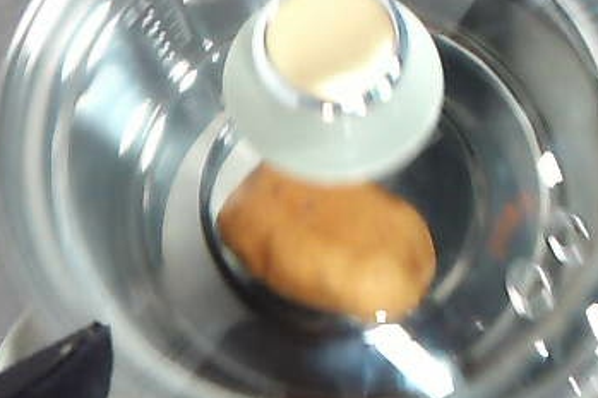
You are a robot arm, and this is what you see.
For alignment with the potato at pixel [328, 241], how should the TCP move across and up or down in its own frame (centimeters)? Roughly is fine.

Left: 2 cm, then down: 6 cm

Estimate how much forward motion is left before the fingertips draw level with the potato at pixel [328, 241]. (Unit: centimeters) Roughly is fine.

17 cm

